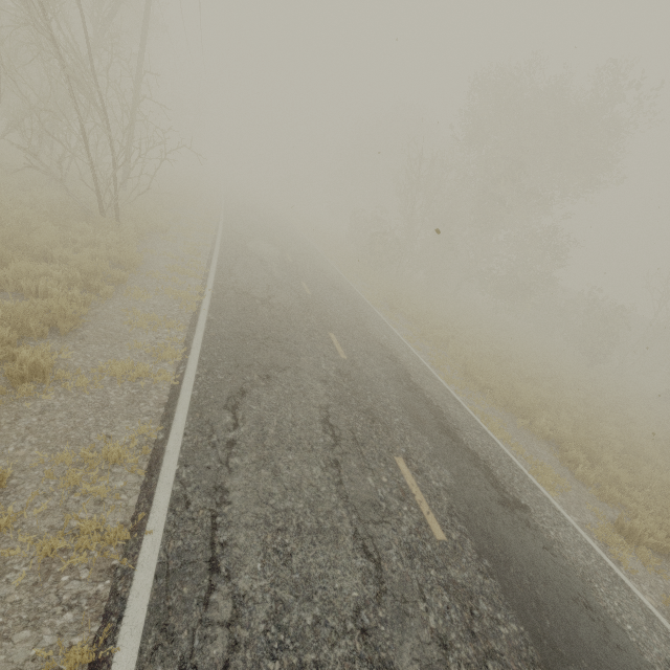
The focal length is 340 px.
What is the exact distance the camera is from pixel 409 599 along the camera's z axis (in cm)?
372

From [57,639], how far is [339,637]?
2.33 metres

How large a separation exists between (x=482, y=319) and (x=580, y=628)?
71.7 ft

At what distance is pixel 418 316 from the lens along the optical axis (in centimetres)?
1666

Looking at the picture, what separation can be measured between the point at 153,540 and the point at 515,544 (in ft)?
16.6

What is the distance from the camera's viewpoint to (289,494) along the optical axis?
441 centimetres

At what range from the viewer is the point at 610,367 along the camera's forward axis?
26859 mm

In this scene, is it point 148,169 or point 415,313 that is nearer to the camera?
point 415,313

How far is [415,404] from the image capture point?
8109 millimetres

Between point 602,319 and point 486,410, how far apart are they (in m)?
20.2

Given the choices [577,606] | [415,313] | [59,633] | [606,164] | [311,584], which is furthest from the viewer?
[606,164]

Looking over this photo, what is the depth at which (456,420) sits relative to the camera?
8.34 m

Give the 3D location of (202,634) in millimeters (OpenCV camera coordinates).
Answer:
(-1125, 2548, 2846)

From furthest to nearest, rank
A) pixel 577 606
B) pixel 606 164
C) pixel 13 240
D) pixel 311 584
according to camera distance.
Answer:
1. pixel 606 164
2. pixel 13 240
3. pixel 577 606
4. pixel 311 584

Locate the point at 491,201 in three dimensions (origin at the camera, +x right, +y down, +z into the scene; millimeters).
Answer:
(10687, -9114, 22875)

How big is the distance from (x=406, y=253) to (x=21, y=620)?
87.2 feet

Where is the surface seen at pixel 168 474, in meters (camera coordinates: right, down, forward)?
(-2.04, 1.71, 4.09)

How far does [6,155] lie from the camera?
45.6ft

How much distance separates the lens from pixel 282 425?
5.59 metres

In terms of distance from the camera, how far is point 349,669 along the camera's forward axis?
9.74ft

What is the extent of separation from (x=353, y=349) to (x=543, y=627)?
6.81 m

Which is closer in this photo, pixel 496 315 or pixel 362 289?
pixel 362 289
